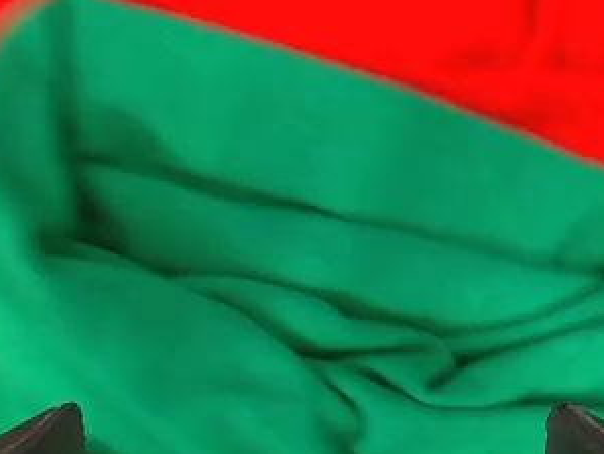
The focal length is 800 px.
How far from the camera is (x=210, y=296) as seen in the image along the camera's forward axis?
208 mm

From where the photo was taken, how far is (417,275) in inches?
8.33

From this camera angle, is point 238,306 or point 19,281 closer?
point 19,281

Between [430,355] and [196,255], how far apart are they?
0.221ft

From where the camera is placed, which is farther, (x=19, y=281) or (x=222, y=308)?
(x=222, y=308)

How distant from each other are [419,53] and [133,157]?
76 mm

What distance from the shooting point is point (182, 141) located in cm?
20.4

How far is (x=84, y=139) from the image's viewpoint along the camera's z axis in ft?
0.66

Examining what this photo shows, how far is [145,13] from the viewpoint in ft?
0.65

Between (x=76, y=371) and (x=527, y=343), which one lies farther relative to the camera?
(x=527, y=343)

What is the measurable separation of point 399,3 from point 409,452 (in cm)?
11.7

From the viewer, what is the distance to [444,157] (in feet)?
0.68

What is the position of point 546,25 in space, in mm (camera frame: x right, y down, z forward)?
(61, -50, 207)

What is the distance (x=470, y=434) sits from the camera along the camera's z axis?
8.42 inches

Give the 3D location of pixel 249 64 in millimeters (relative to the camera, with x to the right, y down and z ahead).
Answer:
(-13, -39, 200)

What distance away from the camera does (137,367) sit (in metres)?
0.20

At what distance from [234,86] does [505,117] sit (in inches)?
2.75

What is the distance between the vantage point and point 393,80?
207mm

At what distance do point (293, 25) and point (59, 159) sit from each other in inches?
2.58

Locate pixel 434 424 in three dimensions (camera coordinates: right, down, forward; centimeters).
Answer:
(3.6, 5.4, 21.3)

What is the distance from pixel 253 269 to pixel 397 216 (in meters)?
0.04
